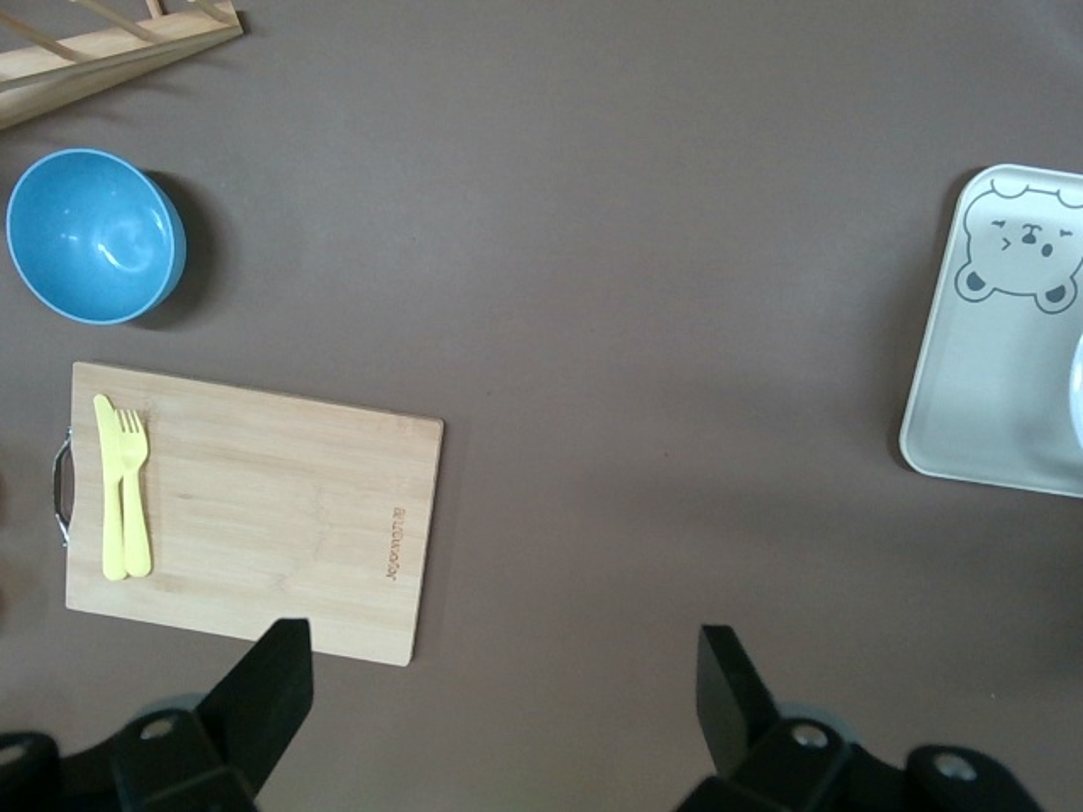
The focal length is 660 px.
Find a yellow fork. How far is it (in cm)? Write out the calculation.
Position in the image: (132, 438)
Endpoints: (131, 409), (140, 576)
Size in pixels = √((140 − 131)² + (576 − 409)²) = 167 px
Real size ≈ 15.6 cm
Depth = focal length × real size / size in pixels = 660 × 15.6 / 167 = 61.7 cm
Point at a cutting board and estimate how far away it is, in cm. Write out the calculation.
Position in the image: (288, 503)
Endpoints: (74, 486), (427, 543)
Size in pixels = √((427 − 74)² + (543 − 486)²) = 358 px
Real size ≈ 32.7 cm
Depth = focal length × real size / size in pixels = 660 × 32.7 / 358 = 60.3 cm
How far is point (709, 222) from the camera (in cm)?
55.8
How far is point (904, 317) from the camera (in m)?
0.57
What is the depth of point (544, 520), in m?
0.60
